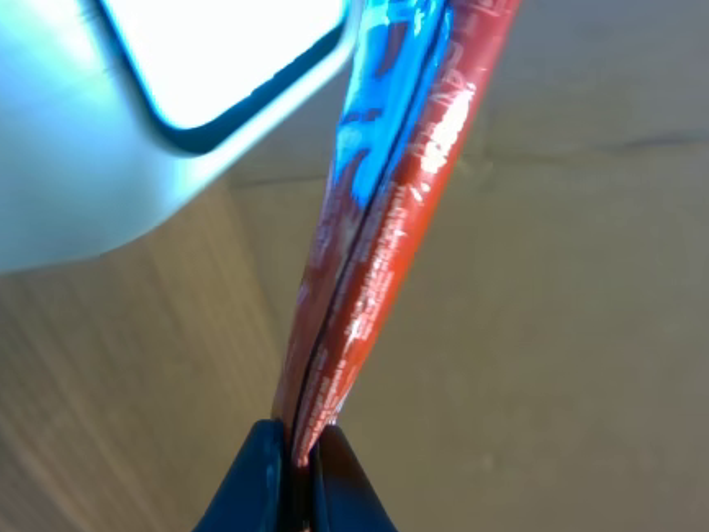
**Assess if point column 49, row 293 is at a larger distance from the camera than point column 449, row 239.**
nope

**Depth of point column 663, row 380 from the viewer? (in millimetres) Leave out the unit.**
269

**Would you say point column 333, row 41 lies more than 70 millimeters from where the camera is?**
yep

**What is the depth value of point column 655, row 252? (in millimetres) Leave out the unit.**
237

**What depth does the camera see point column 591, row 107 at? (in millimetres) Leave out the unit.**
212

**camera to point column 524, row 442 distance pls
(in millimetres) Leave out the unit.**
312

